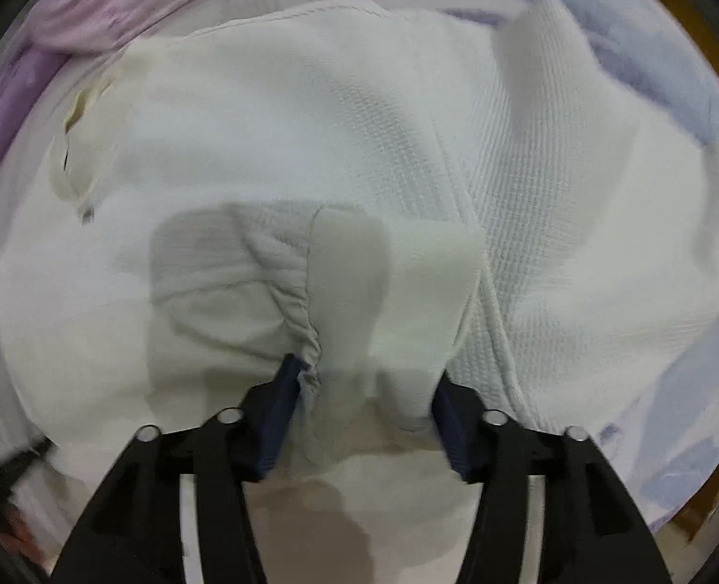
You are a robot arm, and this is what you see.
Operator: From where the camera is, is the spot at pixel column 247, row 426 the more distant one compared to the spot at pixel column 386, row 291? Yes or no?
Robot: no
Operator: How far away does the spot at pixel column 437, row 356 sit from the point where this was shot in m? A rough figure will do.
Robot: 0.10m
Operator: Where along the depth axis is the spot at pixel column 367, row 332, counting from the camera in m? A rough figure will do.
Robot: 0.10m
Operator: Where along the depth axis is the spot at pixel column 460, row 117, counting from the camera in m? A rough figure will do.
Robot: 0.11m
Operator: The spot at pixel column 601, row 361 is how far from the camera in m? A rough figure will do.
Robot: 0.11m
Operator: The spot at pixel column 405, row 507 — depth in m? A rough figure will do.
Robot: 0.11m
